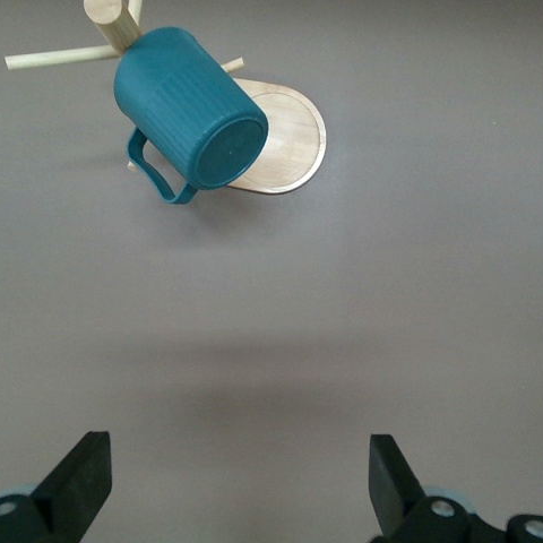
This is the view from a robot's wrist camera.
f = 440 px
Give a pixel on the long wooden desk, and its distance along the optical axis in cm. I can't tell, because I don't see any long wooden desk.
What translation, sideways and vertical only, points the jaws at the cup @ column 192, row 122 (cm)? 4.2 centimetres left and 15.5 centimetres up
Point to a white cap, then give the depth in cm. The camera can't see the white cap from here.
